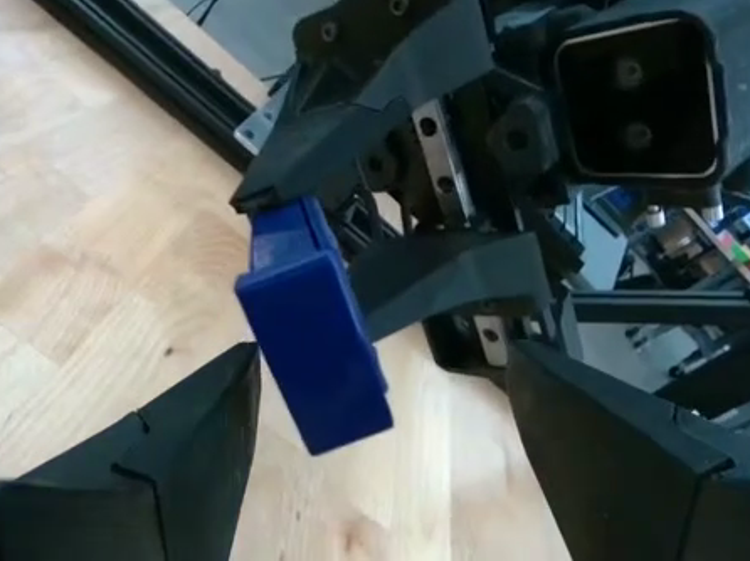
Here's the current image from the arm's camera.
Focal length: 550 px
(1) Relative to my gripper, is the blue block near <296, 294> on the left or the right?
Solution: Left
(2) So how far away from us is the blue block near <296, 294> in this picture?
Solution: About 8.6 centimetres
